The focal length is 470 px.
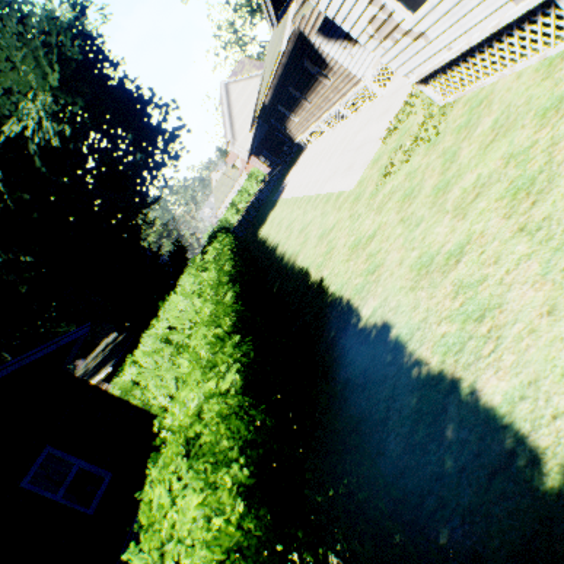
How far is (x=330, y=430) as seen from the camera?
5.40 m

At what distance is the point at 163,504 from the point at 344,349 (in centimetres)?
444

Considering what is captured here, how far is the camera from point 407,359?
20.6 feet

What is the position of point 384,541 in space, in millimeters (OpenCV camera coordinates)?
(928, 2304, 4135)

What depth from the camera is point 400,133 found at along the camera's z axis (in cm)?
1341

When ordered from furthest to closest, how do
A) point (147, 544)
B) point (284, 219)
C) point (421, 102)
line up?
point (284, 219)
point (421, 102)
point (147, 544)

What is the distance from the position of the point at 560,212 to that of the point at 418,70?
6617 millimetres

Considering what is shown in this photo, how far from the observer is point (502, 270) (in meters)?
5.38

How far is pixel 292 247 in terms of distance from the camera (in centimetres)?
1891

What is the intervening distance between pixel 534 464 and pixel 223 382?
3243 millimetres

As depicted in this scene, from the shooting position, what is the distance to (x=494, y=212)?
6.24 m

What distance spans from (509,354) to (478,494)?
1383 mm

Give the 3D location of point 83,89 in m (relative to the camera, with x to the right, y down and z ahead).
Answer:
(-10.85, -10.76, 27.09)

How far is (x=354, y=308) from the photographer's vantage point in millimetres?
9073

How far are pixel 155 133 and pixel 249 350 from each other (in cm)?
3069

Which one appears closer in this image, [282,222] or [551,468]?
[551,468]

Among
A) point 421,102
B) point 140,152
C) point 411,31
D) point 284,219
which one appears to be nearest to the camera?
point 411,31

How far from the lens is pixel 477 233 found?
20.9 ft

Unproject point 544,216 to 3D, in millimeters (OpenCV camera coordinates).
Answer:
(3114, -777, 5183)

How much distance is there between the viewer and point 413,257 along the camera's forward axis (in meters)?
7.89

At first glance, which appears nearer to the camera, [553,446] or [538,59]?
[553,446]

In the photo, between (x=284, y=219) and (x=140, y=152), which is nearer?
(x=284, y=219)

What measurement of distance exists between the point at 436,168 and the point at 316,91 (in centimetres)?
1640
